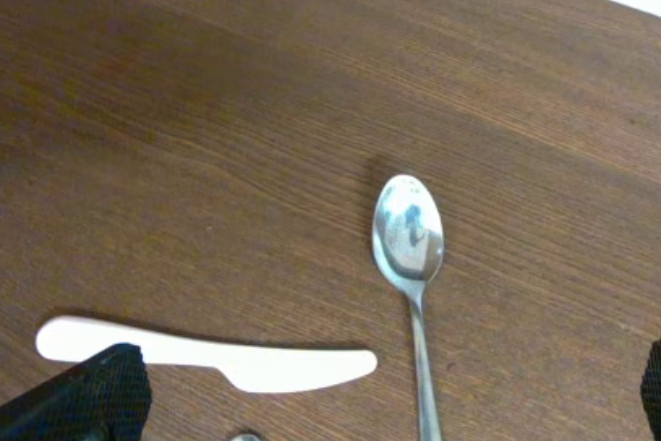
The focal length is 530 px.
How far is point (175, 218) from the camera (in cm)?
31.2
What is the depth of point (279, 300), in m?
0.29
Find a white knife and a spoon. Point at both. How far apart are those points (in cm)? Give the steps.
White knife: pixel (266, 370), depth ≈ 27.6 cm
Spoon: pixel (407, 221), depth ≈ 29.6 cm
Offset in the image plane ≈ 10.7 cm
Depth offset = 29.6 − 27.6 = 2.0 cm
Straight-line distance = √(offset in the image plane² + depth offset²) = √(10.7² + 2.0²) = 10.9 cm
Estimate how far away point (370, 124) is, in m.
0.35
